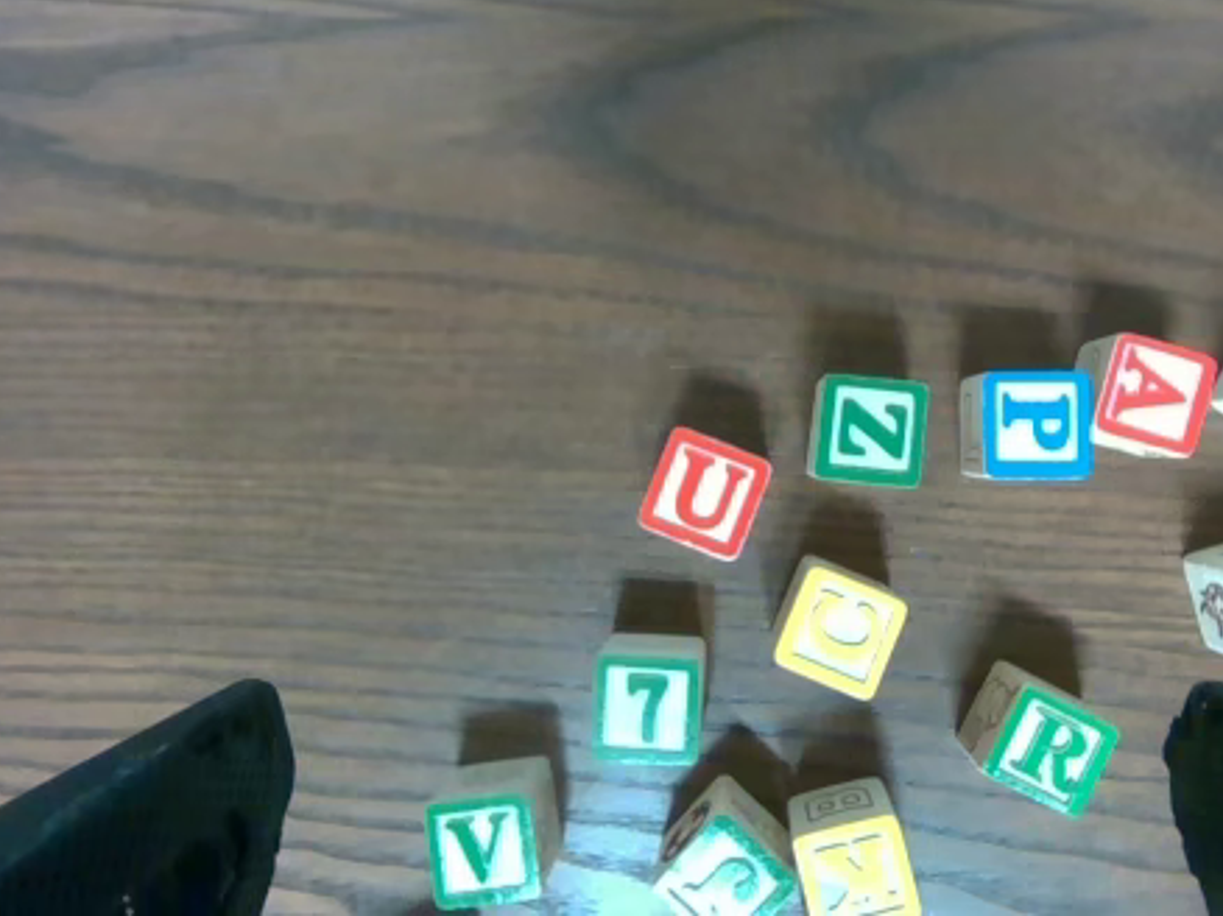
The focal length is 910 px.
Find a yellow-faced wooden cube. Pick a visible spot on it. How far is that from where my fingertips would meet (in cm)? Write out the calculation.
Where the fingertips would meet: pixel (711, 735), depth: about 9.5 cm
Yellow-faced wooden cube: pixel (841, 618), depth: about 25.4 cm
Forward = object depth - fingertip depth = 25.4 - 9.5 = 15.9 cm
Right of the fingertips: about 3.5 cm
Down from the fingertips: about 2.3 cm
Distance = sqrt(forward^2 + right^2 + down^2) = sqrt(15.9^2 + 3.5^2 + 2.3^2) = 16.4 cm
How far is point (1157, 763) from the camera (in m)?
0.280
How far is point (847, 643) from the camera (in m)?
0.253
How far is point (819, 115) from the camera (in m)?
0.291
